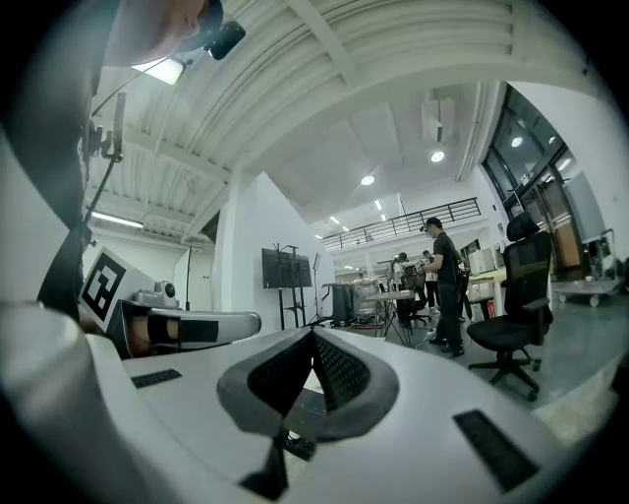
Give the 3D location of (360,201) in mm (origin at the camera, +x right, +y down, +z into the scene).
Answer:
(2229, -2613, 6725)

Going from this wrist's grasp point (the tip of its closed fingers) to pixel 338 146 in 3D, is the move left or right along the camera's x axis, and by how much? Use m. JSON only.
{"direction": "right", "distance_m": 0.863}

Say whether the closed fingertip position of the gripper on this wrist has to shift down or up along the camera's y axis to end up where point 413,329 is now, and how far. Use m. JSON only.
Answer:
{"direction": "down", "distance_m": 1.238}

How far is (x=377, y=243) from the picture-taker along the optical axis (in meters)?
5.62

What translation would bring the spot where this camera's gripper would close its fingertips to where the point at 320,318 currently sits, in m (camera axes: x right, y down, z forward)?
(0.176, 1.432, 3.260)

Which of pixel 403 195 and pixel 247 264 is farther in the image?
pixel 403 195

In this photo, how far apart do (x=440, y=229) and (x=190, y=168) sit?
10.154 ft

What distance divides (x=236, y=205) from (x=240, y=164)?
1.972ft

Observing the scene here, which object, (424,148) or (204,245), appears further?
(424,148)

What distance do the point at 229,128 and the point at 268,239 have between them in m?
1.90

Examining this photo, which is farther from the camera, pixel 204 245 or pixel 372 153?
pixel 372 153

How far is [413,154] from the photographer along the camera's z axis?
4419 millimetres

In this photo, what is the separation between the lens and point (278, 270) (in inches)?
98.98

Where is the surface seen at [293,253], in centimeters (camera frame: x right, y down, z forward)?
(-38.5, -4.3, 278.5)

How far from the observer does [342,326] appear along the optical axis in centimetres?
312.3

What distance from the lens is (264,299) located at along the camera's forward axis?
7.851 feet

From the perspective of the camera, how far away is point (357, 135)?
401.5cm

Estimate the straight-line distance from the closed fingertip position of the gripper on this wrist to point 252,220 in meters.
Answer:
1.58

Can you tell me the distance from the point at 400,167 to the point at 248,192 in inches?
252.47

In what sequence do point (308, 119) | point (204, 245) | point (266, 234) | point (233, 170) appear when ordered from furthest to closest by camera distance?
point (204, 245)
point (266, 234)
point (233, 170)
point (308, 119)

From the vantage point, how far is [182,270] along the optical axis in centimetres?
136.3

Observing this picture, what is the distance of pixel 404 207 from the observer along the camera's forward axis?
5828 mm

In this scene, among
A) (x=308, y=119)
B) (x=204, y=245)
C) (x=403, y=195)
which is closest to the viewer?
(x=308, y=119)

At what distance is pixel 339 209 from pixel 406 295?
259.93 inches

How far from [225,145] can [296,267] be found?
2.21 meters

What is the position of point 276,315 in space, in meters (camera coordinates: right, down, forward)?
(-0.666, 1.074, 2.529)

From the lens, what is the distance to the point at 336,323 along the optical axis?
10.592 feet
